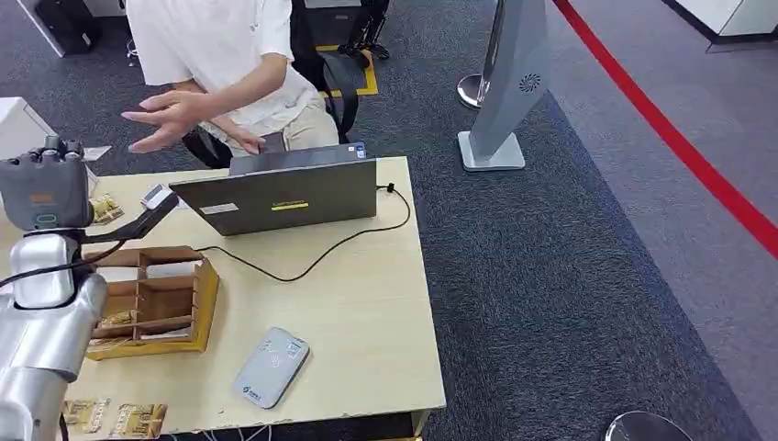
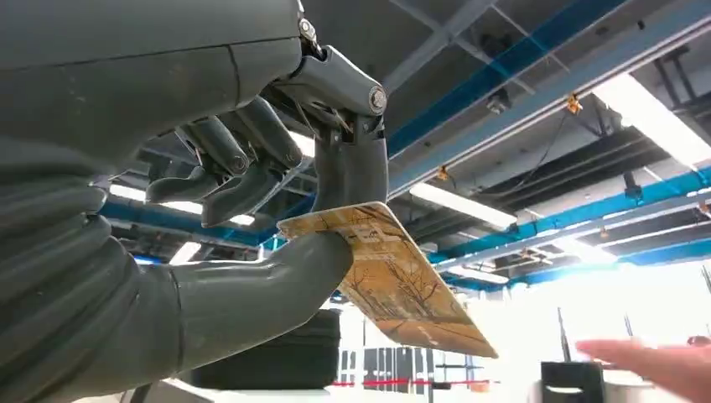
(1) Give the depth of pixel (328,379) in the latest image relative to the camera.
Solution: 51.2 centimetres.
